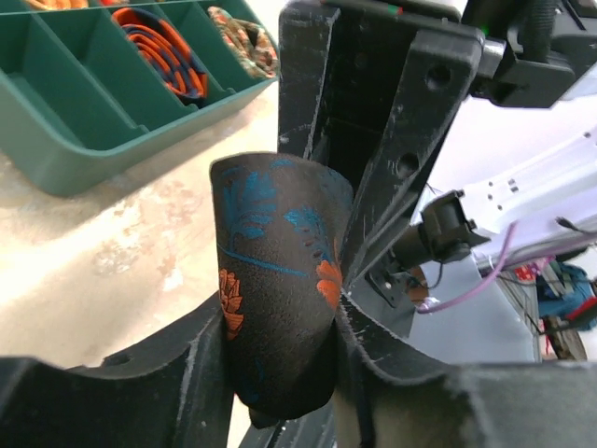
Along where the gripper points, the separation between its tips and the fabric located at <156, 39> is 27.4 centimeters.
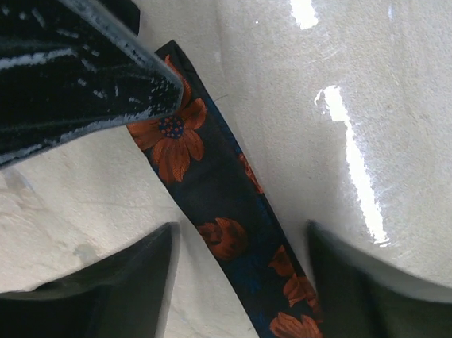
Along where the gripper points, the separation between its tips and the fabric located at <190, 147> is 1.2 centimeters.
